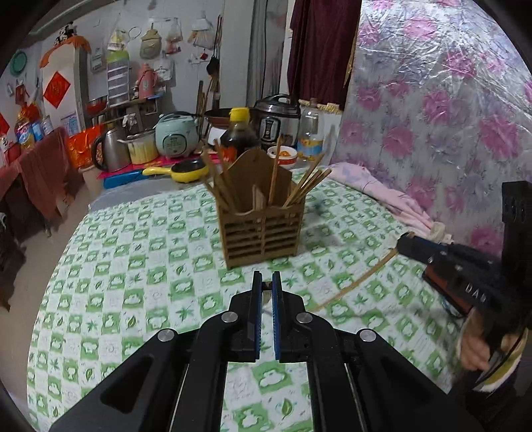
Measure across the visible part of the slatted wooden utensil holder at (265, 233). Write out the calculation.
Real size ≈ 19.9 cm
Opposite edges: (251, 150), (269, 259)
Size in pixels = sqrt((269 - 251)^2 + (259 - 150)^2) = 110 px
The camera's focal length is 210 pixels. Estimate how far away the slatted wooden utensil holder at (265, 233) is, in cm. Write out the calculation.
Depth = focal length * real size / size in pixels = 210 * 19.9 / 110 = 38.0 cm
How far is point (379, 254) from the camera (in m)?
0.402
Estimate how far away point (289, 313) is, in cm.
8.3
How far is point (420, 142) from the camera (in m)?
0.438
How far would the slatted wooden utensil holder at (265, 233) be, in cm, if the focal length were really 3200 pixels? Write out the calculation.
Depth = focal length * real size / size in pixels = 3200 * 19.9 / 110 = 578.9 cm
